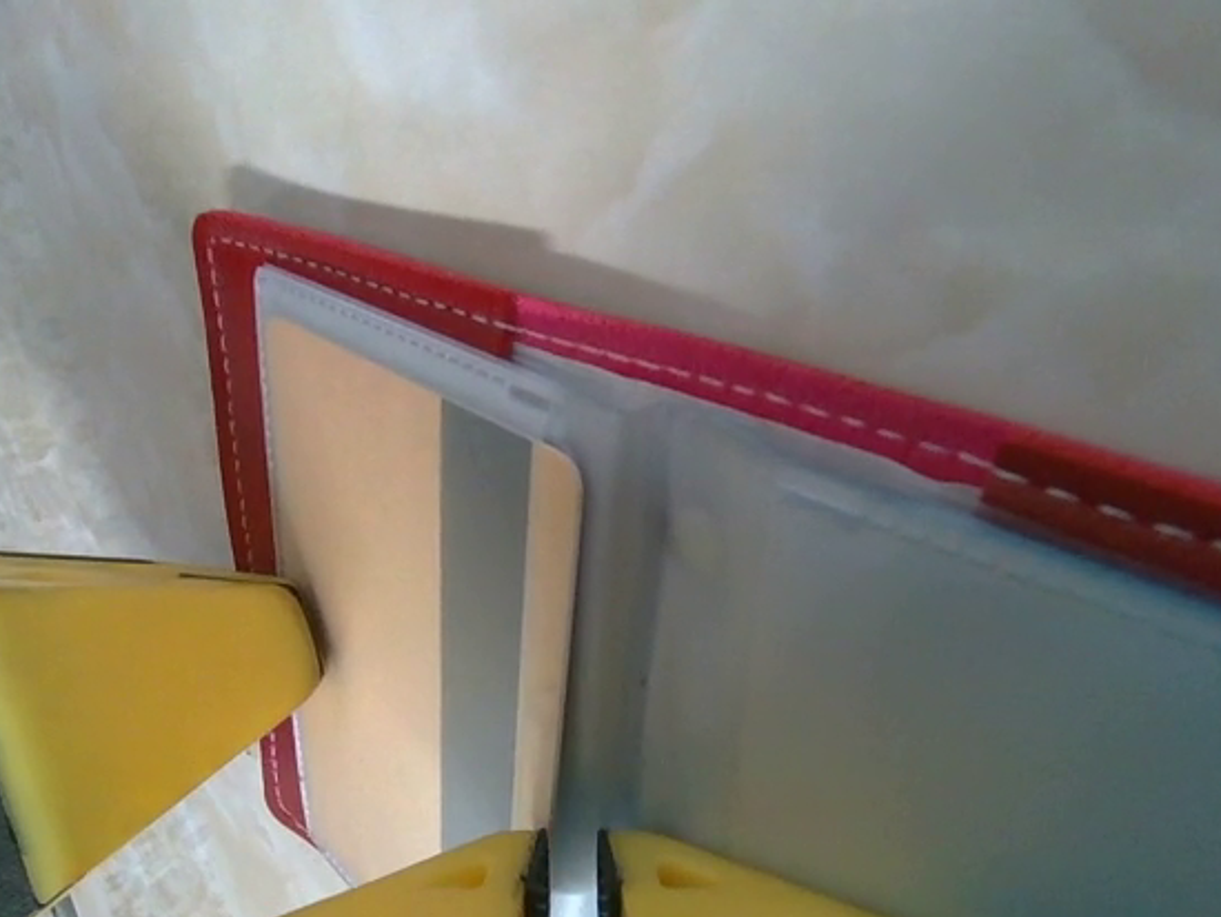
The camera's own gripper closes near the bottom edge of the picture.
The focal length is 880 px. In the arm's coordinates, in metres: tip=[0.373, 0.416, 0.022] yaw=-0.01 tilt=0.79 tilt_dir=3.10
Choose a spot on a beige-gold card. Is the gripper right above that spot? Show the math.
Beige-gold card: at (360, 578)
Where the gripper would land: (581, 869)
Gap right in the image ≈ -0.036 m
Gap up in the image ≈ 0.023 m
Image right, in the arm's axes = (cos(yaw), sin(yaw)) = (cos(-0.01), sin(-0.01)) = (1.000, -0.010)
Image up, in the arm's axes = (-sin(yaw), cos(yaw)) = (0.010, 1.000)
Move = gap right * image right + gap up * image up = -0.036 * (1.000, -0.010) + 0.023 * (0.010, 1.000) = (-0.036, 0.023) m
New position = tip + move = (0.373, 0.416) + (-0.036, 0.023) = (0.337, 0.439) m
Distance to move = sqrt((-0.036)^2 + 0.023^2) = 0.043 m
Lined up (within 0.02 m)? 0.043 >= 0.02, so no
